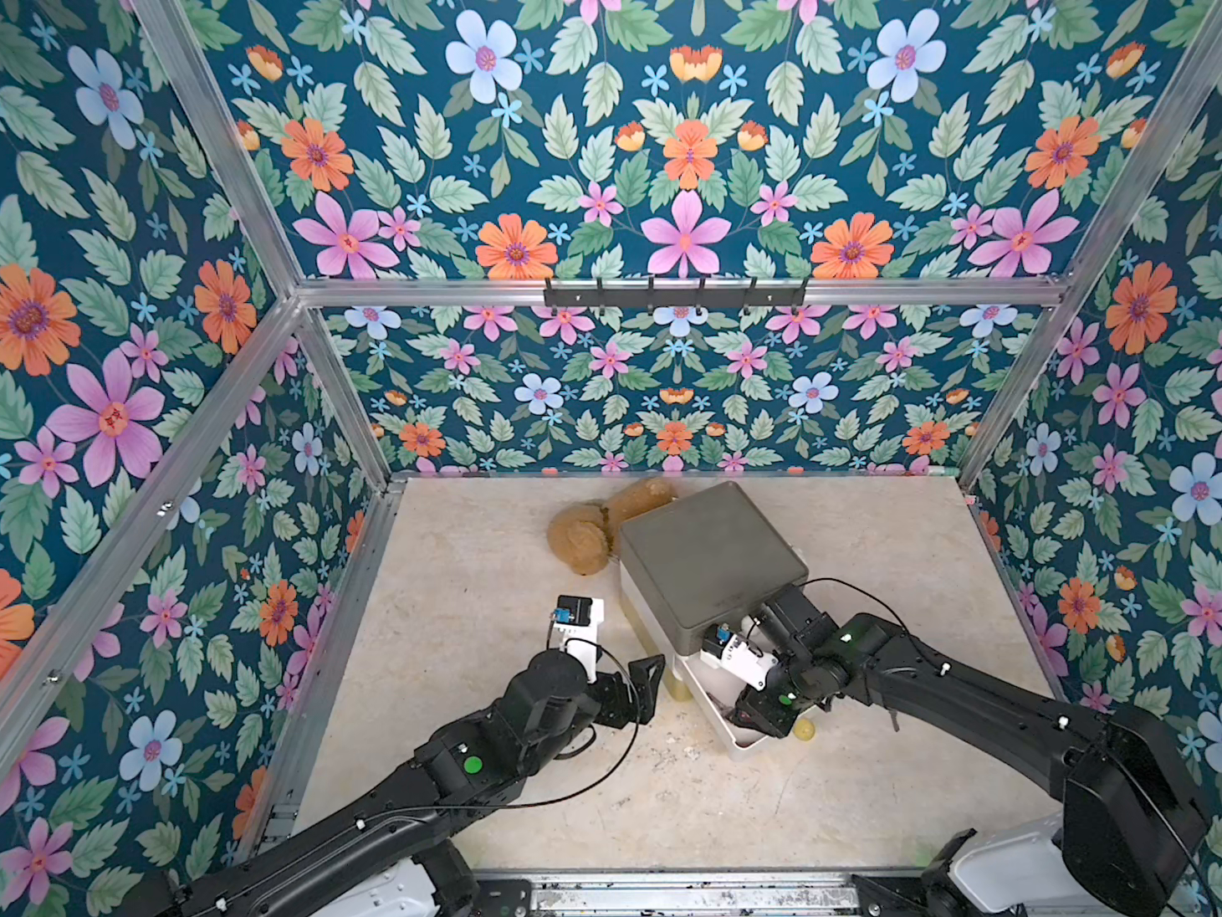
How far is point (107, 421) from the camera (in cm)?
65.3
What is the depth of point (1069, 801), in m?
0.437
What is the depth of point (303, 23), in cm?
70.6
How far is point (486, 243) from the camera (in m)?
0.908
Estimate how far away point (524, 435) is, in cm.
119.4
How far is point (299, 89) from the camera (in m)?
0.756
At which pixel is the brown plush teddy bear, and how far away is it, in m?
(586, 535), 0.993 m
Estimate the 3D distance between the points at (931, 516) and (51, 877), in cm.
132.2
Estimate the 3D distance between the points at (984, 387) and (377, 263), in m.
1.051
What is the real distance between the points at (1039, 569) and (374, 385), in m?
1.215
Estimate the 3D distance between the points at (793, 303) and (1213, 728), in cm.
77.4
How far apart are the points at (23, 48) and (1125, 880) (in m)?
1.149
